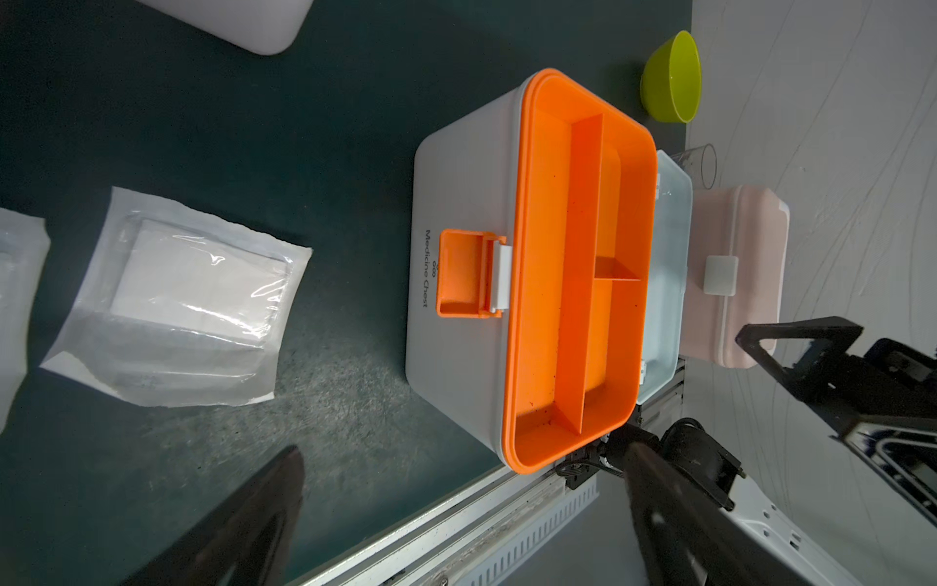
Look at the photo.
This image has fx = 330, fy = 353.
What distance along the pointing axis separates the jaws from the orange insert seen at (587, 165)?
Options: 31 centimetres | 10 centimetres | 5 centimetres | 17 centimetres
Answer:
17 centimetres
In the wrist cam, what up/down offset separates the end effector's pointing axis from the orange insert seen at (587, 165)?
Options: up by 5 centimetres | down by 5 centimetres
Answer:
up by 5 centimetres
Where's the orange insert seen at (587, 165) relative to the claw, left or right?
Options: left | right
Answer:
right
